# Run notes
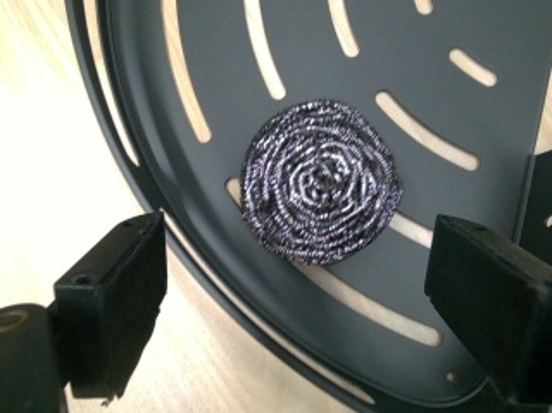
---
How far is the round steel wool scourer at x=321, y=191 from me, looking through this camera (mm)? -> 133
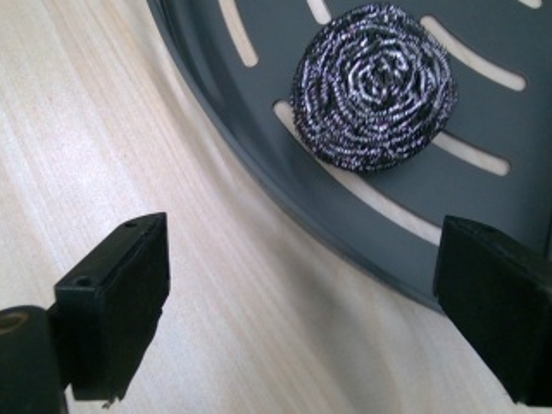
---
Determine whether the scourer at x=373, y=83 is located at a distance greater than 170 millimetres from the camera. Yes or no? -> no
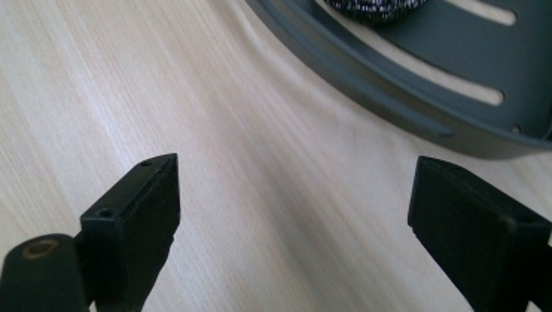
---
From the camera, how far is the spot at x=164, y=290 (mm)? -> 151
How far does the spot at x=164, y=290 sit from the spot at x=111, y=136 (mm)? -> 79
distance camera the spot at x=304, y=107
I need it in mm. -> 156
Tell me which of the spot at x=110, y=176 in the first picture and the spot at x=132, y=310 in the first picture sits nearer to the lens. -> spot at x=132, y=310 in the first picture
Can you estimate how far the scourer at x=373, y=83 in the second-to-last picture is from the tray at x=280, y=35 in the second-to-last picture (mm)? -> 65
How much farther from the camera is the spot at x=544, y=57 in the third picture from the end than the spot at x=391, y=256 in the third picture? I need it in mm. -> 26
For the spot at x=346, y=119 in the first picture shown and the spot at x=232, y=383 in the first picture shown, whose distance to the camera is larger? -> spot at x=232, y=383 in the first picture shown
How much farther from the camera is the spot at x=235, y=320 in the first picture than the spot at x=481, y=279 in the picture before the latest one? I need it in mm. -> 86
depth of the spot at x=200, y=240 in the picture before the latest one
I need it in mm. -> 168
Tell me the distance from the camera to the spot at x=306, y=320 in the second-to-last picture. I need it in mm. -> 164
